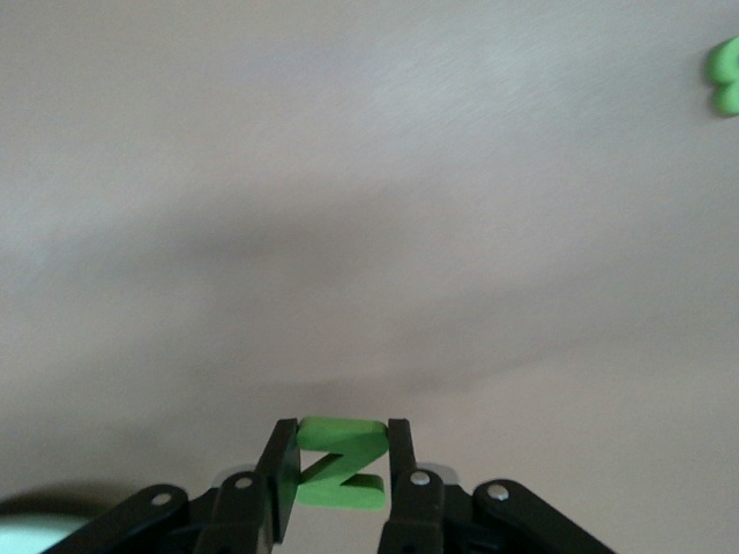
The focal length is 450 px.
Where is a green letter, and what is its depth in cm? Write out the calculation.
Pixel: (336, 464)
Edges: (338, 507), (343, 419)
Size in pixels = sqrt((343 - 338)^2 + (507 - 419)^2) = 88 px
Physical size: about 3.0 cm
Depth = focal length * physical size / size in pixels = 450 * 3.0 / 88 = 15.3 cm
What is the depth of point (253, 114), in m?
0.189
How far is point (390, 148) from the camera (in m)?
0.193
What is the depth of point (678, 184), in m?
0.199
